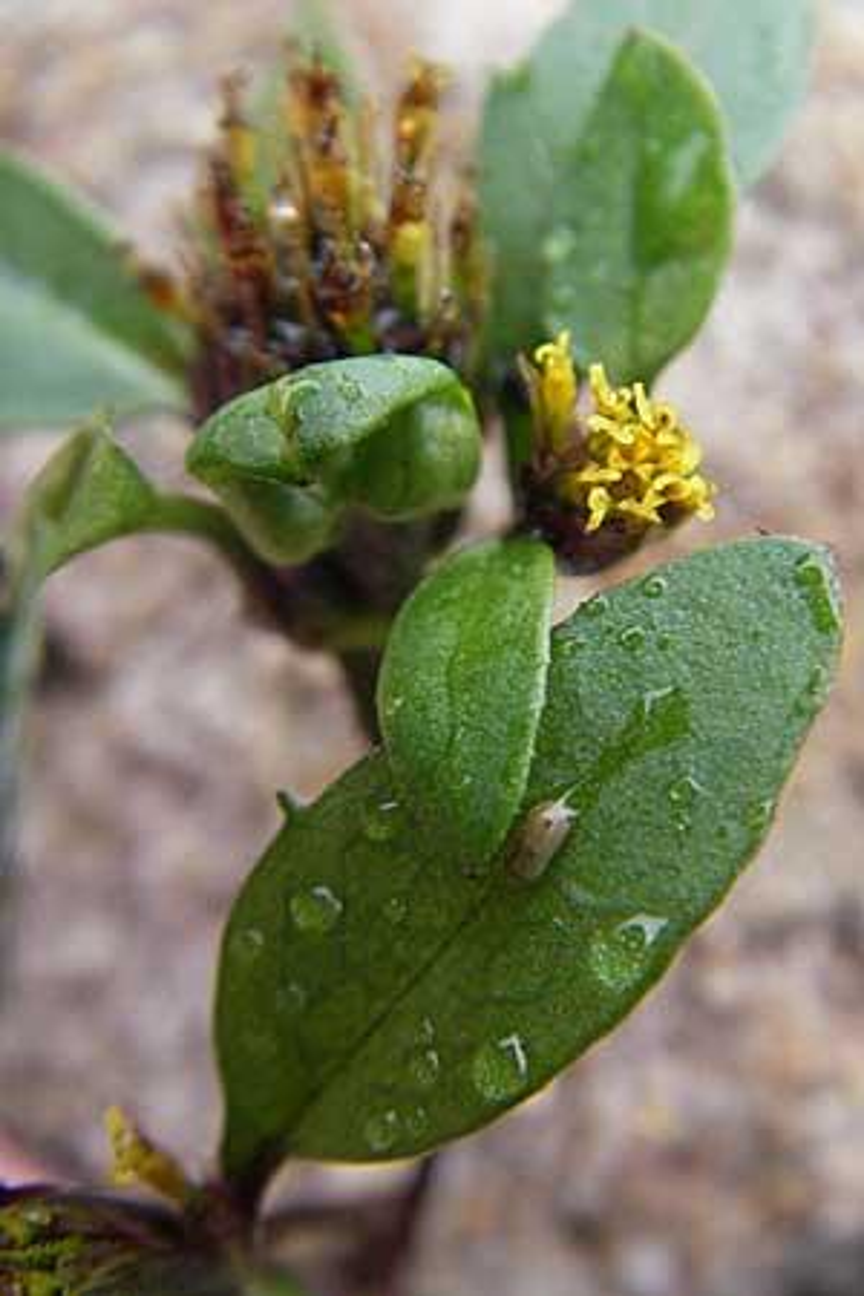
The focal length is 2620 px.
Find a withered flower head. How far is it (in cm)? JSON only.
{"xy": [329, 237], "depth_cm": 11.3}
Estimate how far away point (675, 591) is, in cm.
9.9
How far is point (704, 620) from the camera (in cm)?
9.9
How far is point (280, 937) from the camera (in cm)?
10.9
